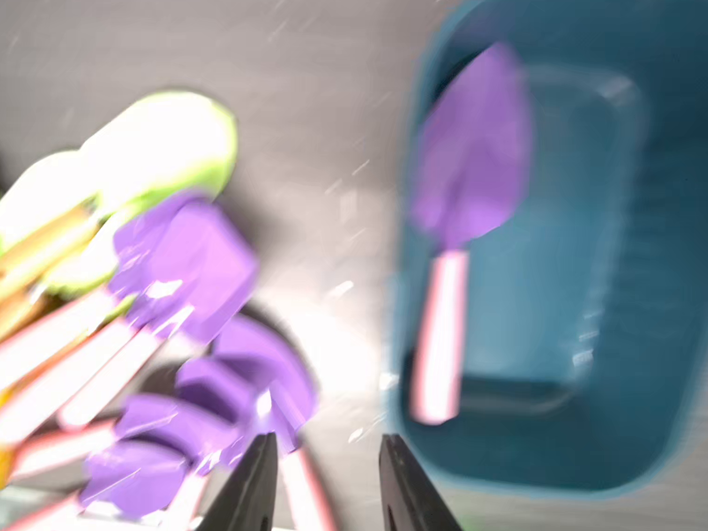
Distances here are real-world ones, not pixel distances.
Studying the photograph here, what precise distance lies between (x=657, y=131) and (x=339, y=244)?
0.196 meters

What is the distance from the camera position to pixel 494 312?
0.230m

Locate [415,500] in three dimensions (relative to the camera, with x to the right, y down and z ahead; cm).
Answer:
(1.2, 4.2, 6.1)

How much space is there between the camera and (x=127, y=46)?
0.660ft

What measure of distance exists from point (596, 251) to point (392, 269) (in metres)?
0.132

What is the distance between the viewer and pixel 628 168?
0.206 m

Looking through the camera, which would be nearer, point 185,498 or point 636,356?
point 636,356

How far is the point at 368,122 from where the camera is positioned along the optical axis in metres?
0.210

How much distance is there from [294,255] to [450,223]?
4.26 inches

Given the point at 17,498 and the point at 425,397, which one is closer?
the point at 425,397

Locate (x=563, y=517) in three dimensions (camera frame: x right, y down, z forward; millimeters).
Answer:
(169, 190, 263)

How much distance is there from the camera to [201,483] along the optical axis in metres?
0.249

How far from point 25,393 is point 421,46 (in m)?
0.333

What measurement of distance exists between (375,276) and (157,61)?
200 mm

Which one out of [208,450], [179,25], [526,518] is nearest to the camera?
[179,25]

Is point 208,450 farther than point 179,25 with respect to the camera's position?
Yes

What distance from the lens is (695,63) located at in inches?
6.29

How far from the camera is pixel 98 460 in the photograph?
0.254 metres

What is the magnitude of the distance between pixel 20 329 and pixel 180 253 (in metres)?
0.131

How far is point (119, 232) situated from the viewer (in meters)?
0.193

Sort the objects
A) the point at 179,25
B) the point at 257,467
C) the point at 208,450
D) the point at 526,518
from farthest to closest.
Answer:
the point at 526,518 > the point at 208,450 > the point at 179,25 > the point at 257,467

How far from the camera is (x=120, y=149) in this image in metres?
0.205

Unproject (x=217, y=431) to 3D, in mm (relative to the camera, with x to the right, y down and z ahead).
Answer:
(-101, 115, 226)
